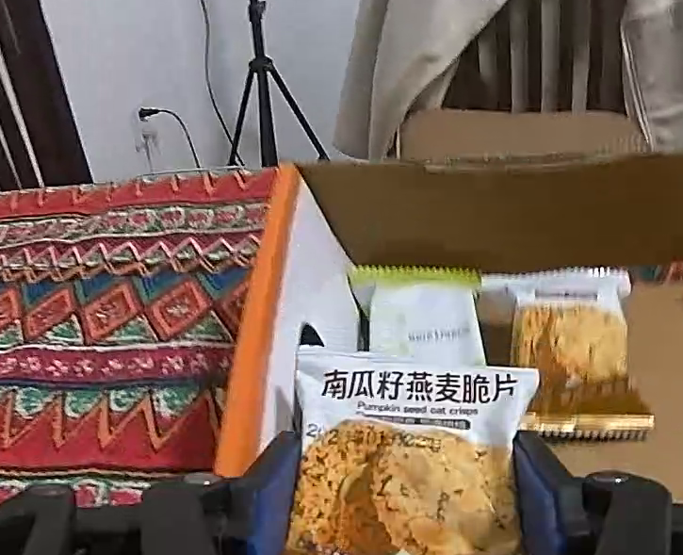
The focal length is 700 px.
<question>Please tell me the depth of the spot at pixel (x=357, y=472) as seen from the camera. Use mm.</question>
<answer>138 mm</answer>
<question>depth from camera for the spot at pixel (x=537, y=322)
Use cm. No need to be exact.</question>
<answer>26 cm</answer>
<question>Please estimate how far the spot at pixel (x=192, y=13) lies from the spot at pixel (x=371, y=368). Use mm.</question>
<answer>1434 mm</answer>
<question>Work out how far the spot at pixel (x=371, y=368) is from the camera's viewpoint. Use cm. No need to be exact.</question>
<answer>16 cm</answer>
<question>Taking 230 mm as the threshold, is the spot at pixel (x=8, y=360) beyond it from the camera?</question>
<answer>Yep</answer>
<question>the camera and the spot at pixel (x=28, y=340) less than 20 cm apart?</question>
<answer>Nope</answer>
